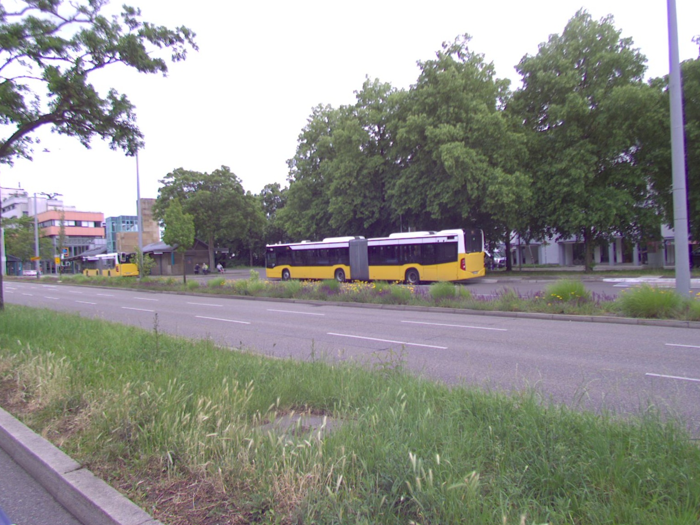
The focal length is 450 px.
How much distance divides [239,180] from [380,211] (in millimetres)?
28456

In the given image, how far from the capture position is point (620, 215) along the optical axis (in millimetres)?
28913

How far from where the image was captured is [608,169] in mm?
28913

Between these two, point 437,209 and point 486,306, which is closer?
point 486,306

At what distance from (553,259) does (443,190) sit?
114 feet

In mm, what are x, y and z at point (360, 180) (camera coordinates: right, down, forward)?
(719, -5657, 32458)

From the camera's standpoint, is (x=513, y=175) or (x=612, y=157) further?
(x=612, y=157)

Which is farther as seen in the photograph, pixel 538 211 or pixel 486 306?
pixel 538 211

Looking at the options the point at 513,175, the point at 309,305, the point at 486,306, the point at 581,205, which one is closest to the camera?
the point at 486,306

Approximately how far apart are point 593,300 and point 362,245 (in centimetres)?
1756

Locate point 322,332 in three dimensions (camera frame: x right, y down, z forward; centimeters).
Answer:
(-65, 156, 1041)

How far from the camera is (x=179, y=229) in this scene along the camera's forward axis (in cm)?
2963

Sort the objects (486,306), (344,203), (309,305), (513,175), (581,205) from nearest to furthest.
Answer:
(486,306) < (309,305) < (513,175) < (581,205) < (344,203)

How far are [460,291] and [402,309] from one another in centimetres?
213

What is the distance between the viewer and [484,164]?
1033 inches

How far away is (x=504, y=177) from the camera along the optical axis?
84.9 feet

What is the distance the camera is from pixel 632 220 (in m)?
28.3

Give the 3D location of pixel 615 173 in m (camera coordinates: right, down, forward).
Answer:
(15.76, -5.13, 27.75)

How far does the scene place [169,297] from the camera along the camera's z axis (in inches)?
1013

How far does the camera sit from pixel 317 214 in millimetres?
38062

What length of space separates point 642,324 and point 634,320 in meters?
0.18

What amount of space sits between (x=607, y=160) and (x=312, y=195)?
2280cm

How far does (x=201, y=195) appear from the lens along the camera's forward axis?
49062mm
